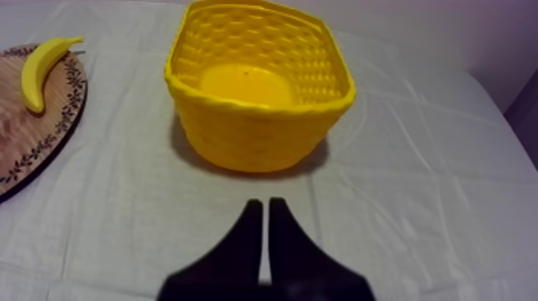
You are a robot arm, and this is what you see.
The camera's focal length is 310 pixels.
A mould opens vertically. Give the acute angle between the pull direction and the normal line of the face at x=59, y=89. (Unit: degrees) 9
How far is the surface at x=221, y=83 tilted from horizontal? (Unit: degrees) 3
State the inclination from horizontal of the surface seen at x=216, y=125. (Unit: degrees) 79
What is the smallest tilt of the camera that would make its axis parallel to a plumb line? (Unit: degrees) 43
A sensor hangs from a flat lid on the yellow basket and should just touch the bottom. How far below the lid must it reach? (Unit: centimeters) 10.5
